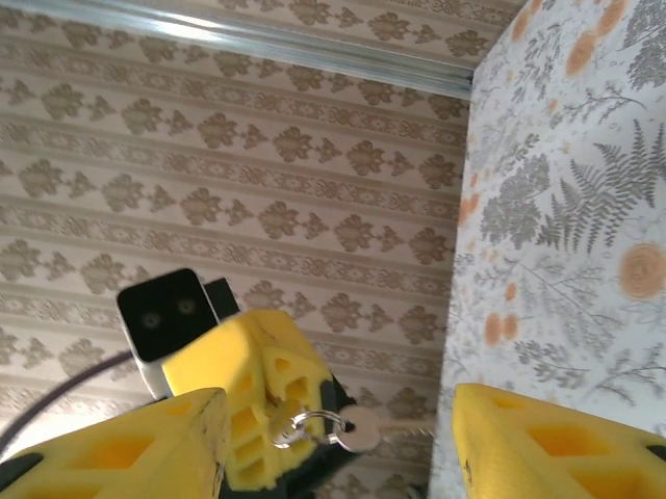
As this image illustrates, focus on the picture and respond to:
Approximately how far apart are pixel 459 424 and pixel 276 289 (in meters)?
0.62

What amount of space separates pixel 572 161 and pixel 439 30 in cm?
40.9

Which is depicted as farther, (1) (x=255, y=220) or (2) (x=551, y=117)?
(1) (x=255, y=220)

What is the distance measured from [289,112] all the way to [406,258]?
0.34 m

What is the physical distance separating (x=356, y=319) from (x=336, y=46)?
49.4 cm

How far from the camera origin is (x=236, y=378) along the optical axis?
0.400 ft

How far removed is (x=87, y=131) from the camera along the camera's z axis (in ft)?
2.31

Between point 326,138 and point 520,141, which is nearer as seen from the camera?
point 520,141

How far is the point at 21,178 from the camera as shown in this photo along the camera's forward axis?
681mm

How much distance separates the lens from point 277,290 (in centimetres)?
69.9

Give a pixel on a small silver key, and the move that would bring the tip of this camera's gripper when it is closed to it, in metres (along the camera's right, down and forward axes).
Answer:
(360, 428), offset (0.010, 0.046, 0.090)

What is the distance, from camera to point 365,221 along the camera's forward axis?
2.396 ft

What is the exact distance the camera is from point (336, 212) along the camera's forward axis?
72.8 cm

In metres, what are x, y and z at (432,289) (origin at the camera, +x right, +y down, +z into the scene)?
(0.171, 0.072, 0.723)

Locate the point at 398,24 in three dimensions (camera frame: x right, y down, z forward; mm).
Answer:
(104, -376, 674)

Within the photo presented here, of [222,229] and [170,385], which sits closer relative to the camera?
[170,385]

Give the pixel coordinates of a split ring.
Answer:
[302,426]

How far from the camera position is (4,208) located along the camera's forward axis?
67.2 cm

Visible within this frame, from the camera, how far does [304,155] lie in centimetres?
73.6
